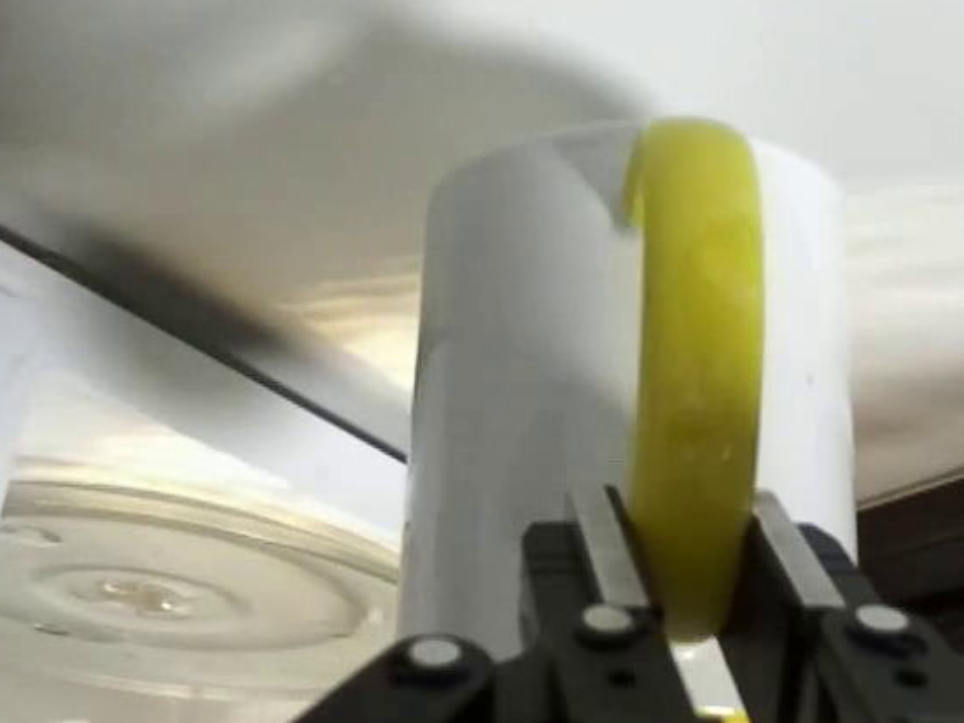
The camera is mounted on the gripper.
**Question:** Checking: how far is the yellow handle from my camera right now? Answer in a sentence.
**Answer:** The camera is separated from the yellow handle by 154 mm.

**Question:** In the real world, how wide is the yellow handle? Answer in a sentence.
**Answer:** The span of the yellow handle from edge to edge is 16 mm.

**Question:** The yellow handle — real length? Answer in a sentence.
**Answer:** The longest visible dimension of the yellow handle is 72 mm.

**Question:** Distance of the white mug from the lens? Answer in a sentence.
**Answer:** Measured from the camera, the white mug is 178 mm away.

